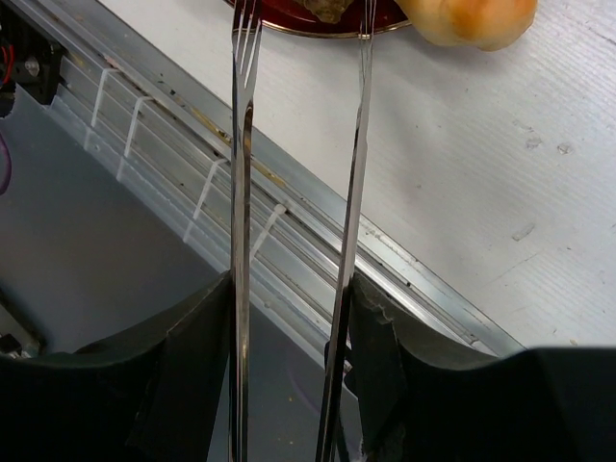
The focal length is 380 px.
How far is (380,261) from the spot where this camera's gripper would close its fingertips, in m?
0.149

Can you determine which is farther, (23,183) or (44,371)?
(23,183)

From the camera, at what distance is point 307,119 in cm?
27.2

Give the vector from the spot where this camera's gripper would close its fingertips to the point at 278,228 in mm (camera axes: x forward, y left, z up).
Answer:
(168, 19, 23)

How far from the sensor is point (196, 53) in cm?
29.9

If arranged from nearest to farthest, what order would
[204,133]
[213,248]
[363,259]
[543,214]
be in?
[543,214] < [363,259] < [204,133] < [213,248]

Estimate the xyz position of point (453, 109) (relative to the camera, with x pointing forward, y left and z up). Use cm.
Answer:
(22.6, -8.8, 7.7)

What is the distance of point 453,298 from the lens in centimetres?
26.7

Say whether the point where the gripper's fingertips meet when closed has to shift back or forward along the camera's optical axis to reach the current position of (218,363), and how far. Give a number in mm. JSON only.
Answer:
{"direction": "back", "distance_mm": 34}

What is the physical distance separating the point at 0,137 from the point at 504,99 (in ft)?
1.824

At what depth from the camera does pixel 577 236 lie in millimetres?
215

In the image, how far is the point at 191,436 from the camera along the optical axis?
0.090m

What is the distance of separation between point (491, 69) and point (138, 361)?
9.06 inches

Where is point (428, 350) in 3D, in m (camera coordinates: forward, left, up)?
(0.073, -0.024, -0.022)

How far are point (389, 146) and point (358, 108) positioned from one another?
1.29 inches

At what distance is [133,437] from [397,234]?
22.3 centimetres

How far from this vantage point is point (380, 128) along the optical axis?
249mm

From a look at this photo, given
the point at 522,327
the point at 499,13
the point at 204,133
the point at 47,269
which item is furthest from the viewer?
the point at 47,269

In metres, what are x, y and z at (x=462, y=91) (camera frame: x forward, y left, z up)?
(0.221, -0.091, 0.086)

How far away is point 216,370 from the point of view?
11.3cm

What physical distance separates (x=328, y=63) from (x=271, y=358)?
26.3 cm

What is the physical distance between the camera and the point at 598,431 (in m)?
0.030

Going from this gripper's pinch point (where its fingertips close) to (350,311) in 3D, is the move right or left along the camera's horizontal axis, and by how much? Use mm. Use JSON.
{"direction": "right", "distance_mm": 22}

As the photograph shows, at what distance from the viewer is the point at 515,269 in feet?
0.773

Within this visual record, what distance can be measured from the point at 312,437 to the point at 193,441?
1.021 ft

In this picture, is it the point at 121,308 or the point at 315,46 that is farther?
the point at 121,308

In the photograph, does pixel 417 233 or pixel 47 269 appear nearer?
pixel 417 233
